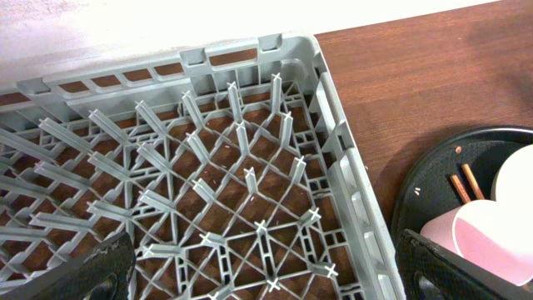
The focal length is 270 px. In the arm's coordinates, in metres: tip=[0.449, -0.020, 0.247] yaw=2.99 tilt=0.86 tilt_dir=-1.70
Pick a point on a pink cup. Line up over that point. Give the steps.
Pink cup: at (491, 242)
Where the gripper would land: (270, 260)
Gap right in the image: about 0.220 m
Gap up in the image: about 0.017 m
Image right, in the arm's axes = (cos(yaw), sin(yaw)) = (cos(2.99), sin(2.99)) = (-0.989, 0.151)
Image up, in the arm's axes = (-sin(yaw), cos(yaw)) = (-0.151, -0.989)
Move = gap right * image right + gap up * image up = 0.220 * (-0.989, 0.151) + 0.017 * (-0.151, -0.989) = (-0.220, 0.016) m
New position = tip + move = (0.449, -0.020) + (-0.220, 0.016) = (0.229, -0.004) m
Length of the move = sqrt((-0.220)^2 + 0.016^2) = 0.221 m
Lined up to begin with (within 0.02 m)? 0.221 >= 0.02, so no
